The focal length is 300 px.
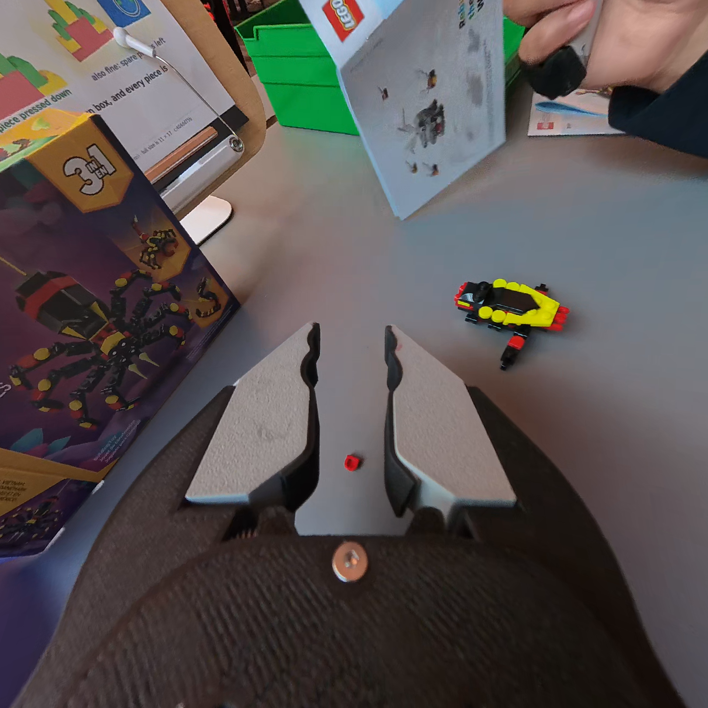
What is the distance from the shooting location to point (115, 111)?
0.700 ft

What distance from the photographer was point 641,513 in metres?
0.141

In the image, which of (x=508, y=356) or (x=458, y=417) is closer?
(x=458, y=417)

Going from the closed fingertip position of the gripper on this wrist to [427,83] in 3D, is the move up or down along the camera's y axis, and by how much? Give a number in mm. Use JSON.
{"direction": "up", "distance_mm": 148}

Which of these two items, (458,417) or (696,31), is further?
(696,31)

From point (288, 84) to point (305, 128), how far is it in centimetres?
5.0

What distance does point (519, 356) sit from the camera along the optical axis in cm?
19.2

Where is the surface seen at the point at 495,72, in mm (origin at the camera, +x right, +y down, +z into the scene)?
(87, -173, 183)

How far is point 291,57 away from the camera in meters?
0.334

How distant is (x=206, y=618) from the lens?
44mm

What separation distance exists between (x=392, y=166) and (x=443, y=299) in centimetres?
10.2

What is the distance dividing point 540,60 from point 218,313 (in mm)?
285

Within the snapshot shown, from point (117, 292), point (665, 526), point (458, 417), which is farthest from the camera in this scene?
point (117, 292)

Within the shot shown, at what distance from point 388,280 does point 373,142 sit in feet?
0.306

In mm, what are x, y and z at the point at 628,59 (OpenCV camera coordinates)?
(173, -186, 187)

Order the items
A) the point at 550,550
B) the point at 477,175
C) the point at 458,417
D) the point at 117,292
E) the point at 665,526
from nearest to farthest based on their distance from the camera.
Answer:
1. the point at 550,550
2. the point at 458,417
3. the point at 665,526
4. the point at 117,292
5. the point at 477,175

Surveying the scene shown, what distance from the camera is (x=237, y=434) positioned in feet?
0.254

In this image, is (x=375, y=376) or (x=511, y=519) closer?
(x=511, y=519)

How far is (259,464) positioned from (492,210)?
11.35 inches

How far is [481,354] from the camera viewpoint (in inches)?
7.74

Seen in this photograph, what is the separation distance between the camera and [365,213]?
292 millimetres

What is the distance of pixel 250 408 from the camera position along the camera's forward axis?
8.5 cm

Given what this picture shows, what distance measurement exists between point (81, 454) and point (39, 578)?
2.82 inches

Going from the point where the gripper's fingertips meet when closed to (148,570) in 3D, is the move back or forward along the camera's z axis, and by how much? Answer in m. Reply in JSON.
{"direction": "back", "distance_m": 0.100}

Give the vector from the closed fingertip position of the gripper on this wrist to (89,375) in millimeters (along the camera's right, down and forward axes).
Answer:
(-149, 27, 16)

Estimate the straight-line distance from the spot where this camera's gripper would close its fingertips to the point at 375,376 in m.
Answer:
0.060

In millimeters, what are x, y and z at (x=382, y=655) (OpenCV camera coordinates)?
(4, 41, 40)
